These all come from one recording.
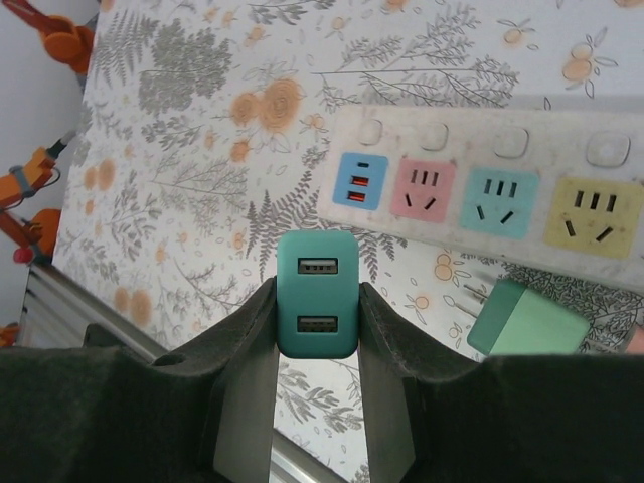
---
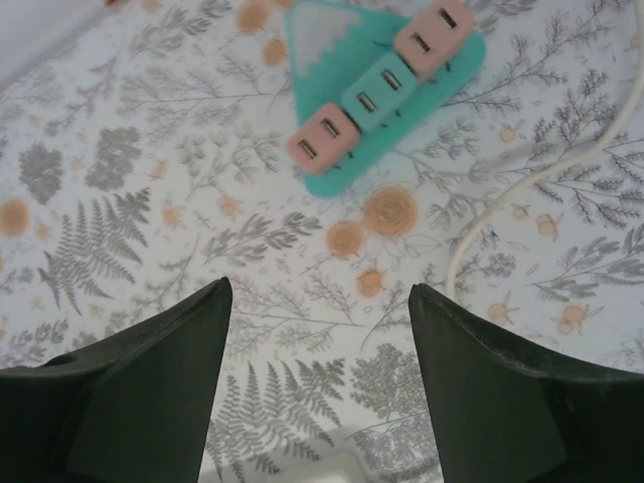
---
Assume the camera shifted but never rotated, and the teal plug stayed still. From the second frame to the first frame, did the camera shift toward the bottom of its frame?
No
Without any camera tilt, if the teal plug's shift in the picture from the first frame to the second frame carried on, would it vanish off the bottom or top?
Top
